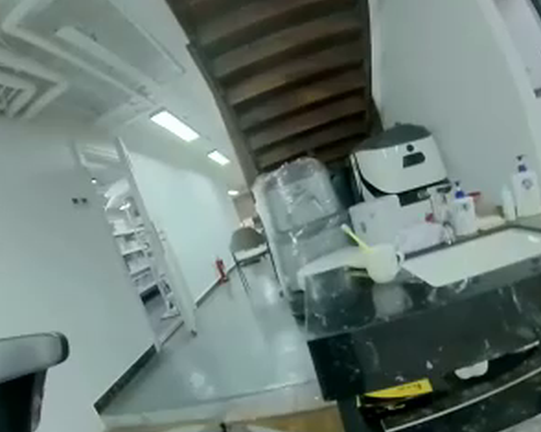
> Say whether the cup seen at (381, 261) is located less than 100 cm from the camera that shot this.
yes
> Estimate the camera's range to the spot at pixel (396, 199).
154 cm from the camera.
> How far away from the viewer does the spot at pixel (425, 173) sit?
I'd say 178 cm.
